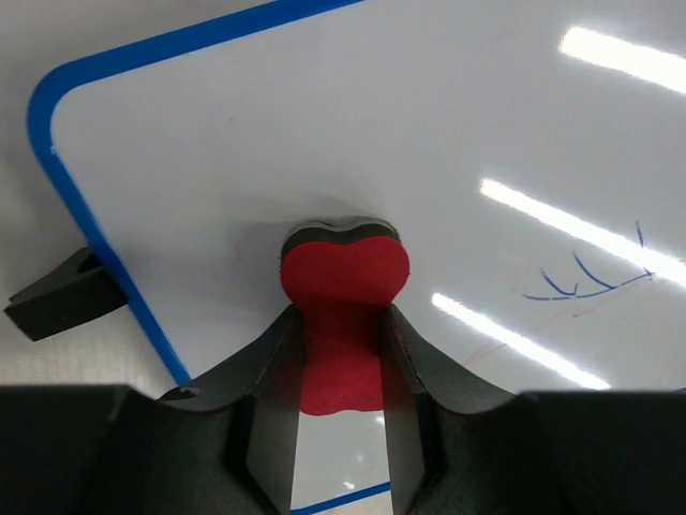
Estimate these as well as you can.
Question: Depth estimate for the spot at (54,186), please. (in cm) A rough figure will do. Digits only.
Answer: 12

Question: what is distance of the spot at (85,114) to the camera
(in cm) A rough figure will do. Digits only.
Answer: 11

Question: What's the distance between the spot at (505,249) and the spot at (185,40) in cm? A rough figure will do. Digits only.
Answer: 12

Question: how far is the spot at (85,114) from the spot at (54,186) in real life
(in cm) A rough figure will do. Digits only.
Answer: 2

